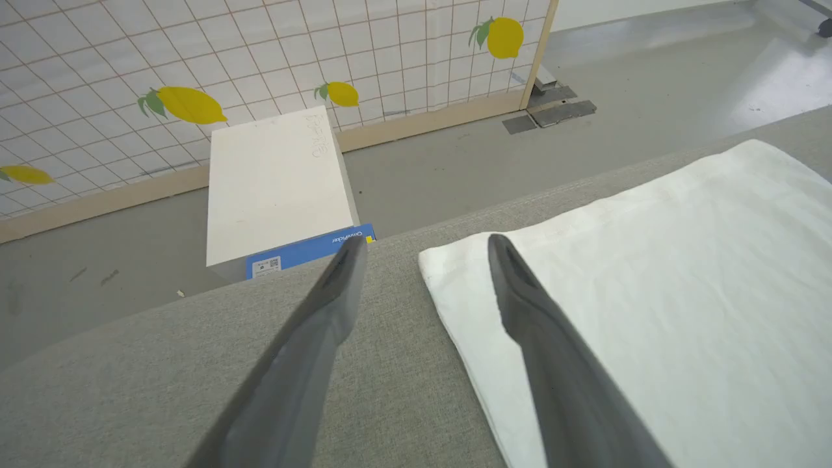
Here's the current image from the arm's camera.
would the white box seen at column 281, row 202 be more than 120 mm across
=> Yep.
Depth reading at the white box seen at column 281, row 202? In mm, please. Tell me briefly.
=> It's 524 mm away.
